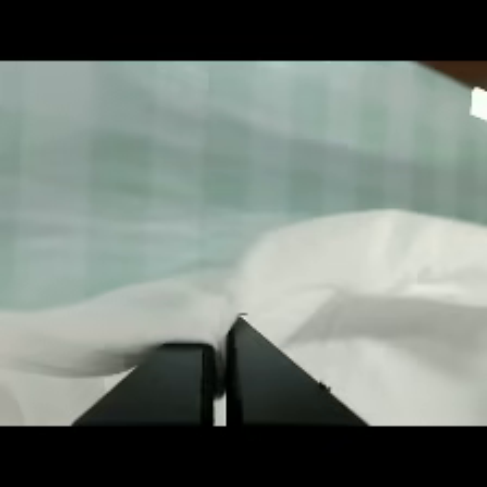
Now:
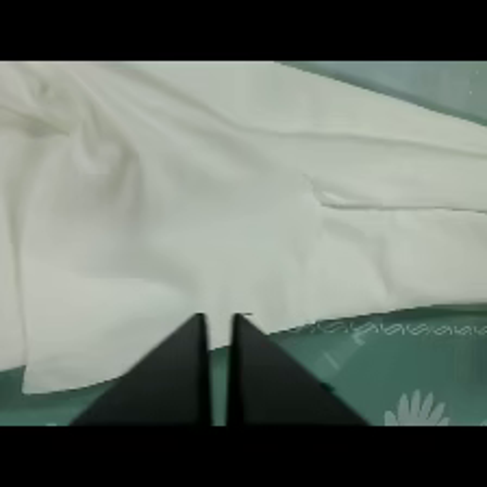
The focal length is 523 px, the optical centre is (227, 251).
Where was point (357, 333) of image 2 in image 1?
out of view
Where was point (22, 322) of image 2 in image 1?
out of view
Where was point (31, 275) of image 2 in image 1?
out of view
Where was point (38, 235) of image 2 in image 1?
out of view
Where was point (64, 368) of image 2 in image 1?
out of view
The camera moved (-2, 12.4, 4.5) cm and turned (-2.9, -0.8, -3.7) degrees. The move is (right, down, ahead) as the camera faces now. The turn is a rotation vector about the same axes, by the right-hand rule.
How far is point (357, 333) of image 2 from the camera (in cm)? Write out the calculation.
In image 1: out of view, so can't triangulate
Depth by eye ≈ 39.1 cm
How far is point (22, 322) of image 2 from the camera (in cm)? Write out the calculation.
In image 1: out of view, so can't triangulate
Depth by eye ≈ 25.1 cm
